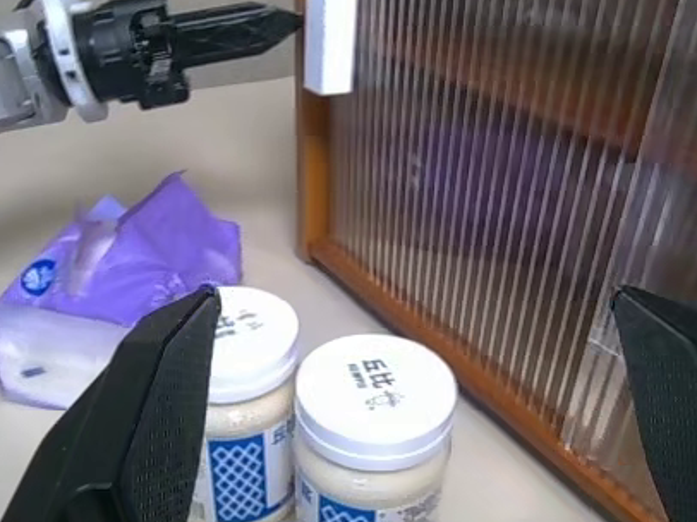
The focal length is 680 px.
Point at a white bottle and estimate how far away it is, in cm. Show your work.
Pixel: (376, 400)
Endpoints: (296, 469), (445, 469)
Size in the image = 445 - 296 = 149 px
Actual size ≈ 5.0 cm
Distance from the camera = focal length · actual size / size in the image = 680 · 5.0 / 149 = 22.8 cm
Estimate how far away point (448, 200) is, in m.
0.317
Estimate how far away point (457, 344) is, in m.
0.342
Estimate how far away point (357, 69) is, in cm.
35.1
